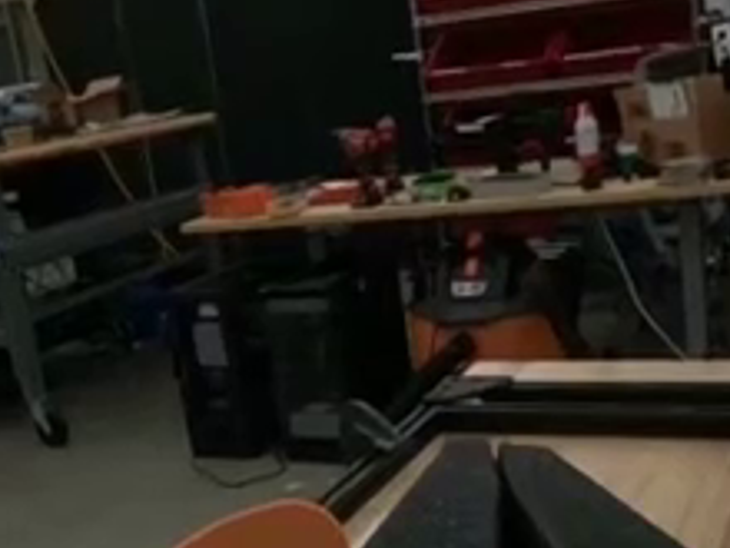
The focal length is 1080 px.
> From this vantage point, how far off is the spot at pixel (532,283) (meters)? Number only.
3.06
> The spot at pixel (164,420) and the spot at pixel (691,127): which is further from the camera?
spot at pixel (164,420)
> So how far away from us is the spot at pixel (562,207) in this picture (meters)? Number only.
2.85
